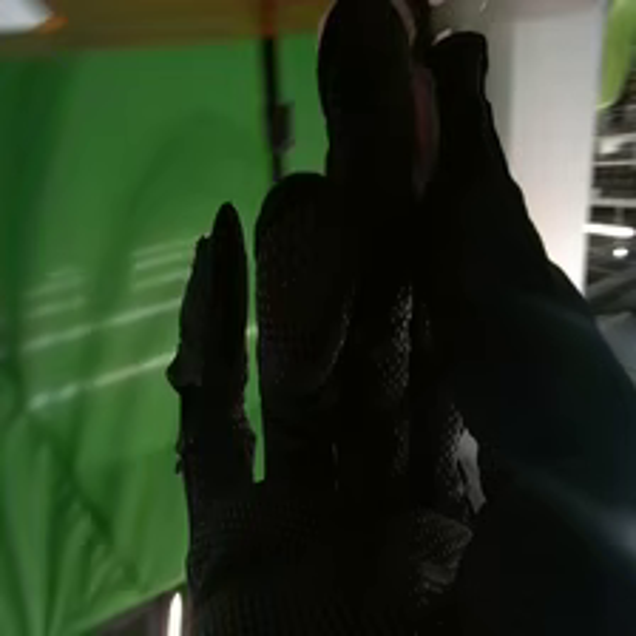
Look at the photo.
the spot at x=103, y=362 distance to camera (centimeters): 112.4
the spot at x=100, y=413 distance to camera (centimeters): 114.2
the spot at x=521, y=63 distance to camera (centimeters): 228.4
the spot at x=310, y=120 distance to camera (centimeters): 120.8
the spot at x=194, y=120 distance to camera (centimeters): 113.7
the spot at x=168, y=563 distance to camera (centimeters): 132.5
